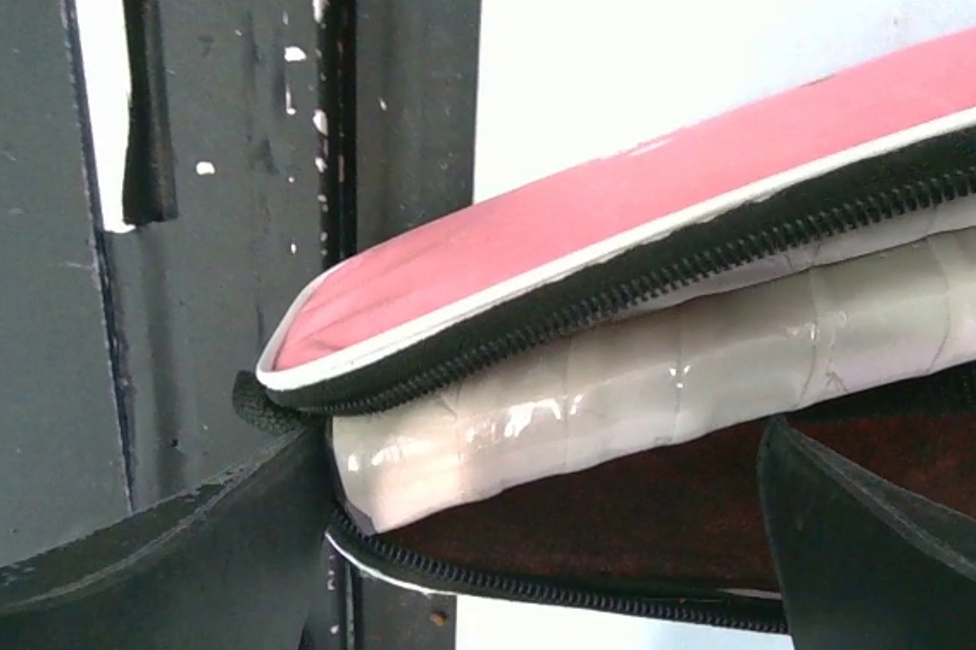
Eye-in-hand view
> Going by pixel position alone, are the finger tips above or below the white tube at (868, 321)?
below
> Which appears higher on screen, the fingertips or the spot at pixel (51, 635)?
the fingertips
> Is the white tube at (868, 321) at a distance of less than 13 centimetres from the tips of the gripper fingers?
yes
